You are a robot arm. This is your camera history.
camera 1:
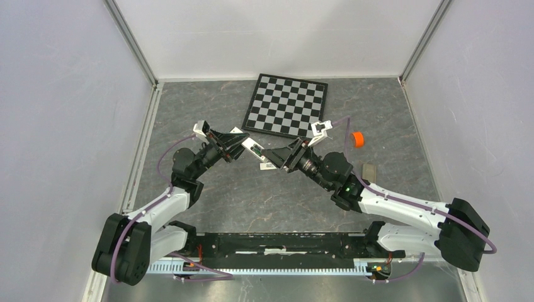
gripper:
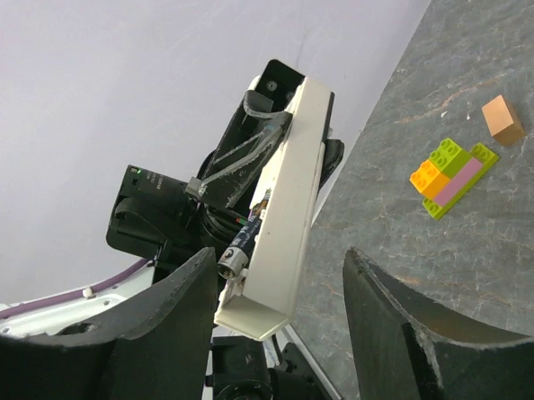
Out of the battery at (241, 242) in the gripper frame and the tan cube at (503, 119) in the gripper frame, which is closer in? the battery
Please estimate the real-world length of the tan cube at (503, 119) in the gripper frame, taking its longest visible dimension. approx. 55 mm
